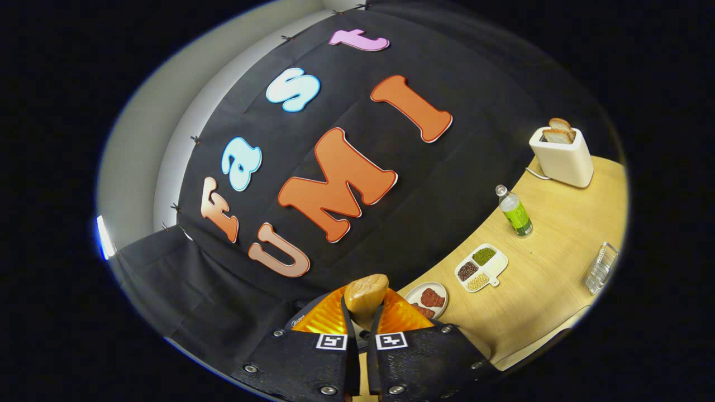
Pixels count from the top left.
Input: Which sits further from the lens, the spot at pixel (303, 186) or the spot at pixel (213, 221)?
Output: For the spot at pixel (213, 221) versus the spot at pixel (303, 186), the deeper object is the spot at pixel (213, 221).
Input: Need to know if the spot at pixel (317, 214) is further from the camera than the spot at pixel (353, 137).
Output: yes
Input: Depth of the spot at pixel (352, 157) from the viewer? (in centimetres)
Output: The camera sees the spot at pixel (352, 157) at a depth of 57.9 centimetres.
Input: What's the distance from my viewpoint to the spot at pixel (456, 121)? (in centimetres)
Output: The camera is separated from the spot at pixel (456, 121) by 50.6 centimetres.
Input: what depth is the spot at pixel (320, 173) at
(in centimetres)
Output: The spot at pixel (320, 173) sits 60.2 centimetres from the camera.
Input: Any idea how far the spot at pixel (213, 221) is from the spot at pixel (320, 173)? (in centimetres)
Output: The straight-line distance between the spot at pixel (213, 221) and the spot at pixel (320, 173) is 70.8 centimetres.
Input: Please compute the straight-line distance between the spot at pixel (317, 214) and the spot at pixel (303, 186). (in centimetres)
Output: The spot at pixel (317, 214) and the spot at pixel (303, 186) sit about 12.8 centimetres from each other.
